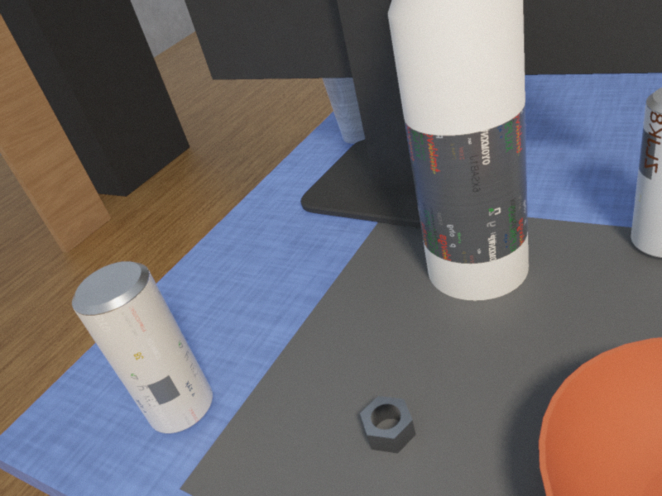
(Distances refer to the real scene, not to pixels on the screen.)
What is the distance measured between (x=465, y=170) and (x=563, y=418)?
177 millimetres

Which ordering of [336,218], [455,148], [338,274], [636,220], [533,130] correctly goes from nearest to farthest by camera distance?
[455,148] < [636,220] < [338,274] < [336,218] < [533,130]

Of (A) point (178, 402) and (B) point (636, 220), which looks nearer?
(A) point (178, 402)

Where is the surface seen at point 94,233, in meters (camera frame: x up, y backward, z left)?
(0.057, -2.207, 0.936)

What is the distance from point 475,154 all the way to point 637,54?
7.10 inches

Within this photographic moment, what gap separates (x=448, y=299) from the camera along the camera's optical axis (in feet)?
1.576

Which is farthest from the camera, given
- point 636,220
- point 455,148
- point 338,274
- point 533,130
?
point 533,130

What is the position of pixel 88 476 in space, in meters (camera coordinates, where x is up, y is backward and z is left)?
(-0.170, -0.415, 0.180)

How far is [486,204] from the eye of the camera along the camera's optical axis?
416mm

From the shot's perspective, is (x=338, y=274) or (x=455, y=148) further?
(x=338, y=274)

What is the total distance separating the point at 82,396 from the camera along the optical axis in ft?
1.593

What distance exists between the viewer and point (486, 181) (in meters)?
0.404

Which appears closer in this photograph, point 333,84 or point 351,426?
point 351,426

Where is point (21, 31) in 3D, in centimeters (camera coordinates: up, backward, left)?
(80.2, -205.7, 114.1)

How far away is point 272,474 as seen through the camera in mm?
382

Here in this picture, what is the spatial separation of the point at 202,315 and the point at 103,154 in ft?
6.529

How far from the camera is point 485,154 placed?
392 millimetres

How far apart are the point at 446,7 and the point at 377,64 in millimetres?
209

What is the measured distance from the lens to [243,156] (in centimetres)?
248.2

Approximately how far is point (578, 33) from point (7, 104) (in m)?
1.927

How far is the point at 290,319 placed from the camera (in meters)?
0.506

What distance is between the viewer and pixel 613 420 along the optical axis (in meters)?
0.335

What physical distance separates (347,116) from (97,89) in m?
1.826
